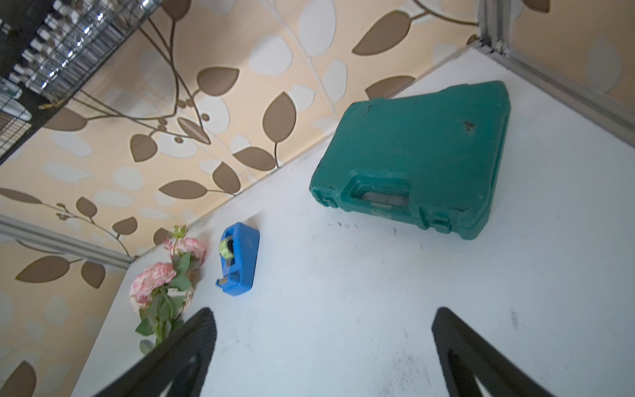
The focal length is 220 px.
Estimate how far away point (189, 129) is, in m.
0.484
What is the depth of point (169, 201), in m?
0.618
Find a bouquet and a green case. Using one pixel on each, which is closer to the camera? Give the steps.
Bouquet: at (161, 291), depth ~ 47.6 cm
Green case: at (411, 160), depth ~ 28.1 cm
Depths: 28.1 < 47.6
Answer: green case
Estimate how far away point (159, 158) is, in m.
0.523
